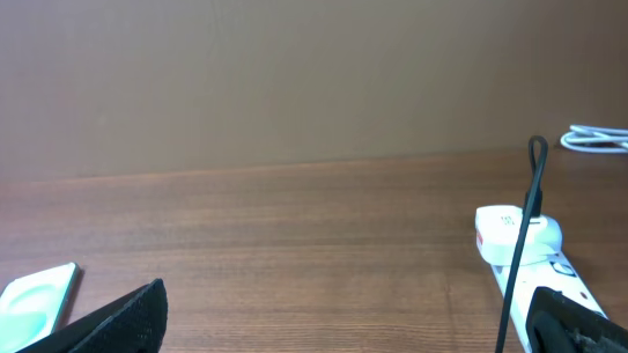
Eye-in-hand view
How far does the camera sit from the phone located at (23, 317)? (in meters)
Approximately 0.361 m
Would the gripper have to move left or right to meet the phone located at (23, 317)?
Left
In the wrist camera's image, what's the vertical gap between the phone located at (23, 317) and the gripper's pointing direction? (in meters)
Down: 0.212 m
